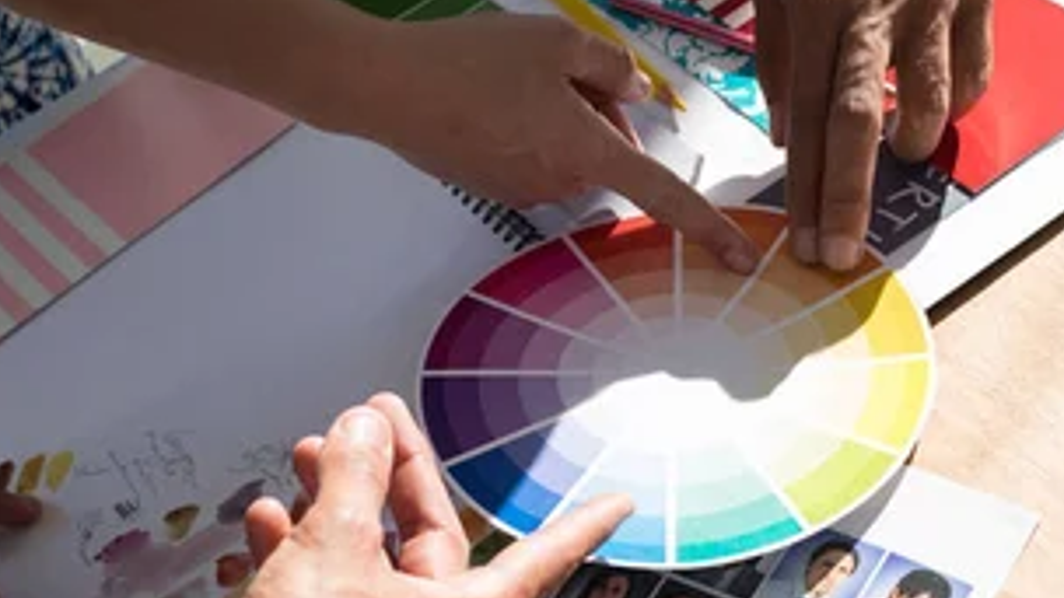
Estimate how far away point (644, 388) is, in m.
0.769
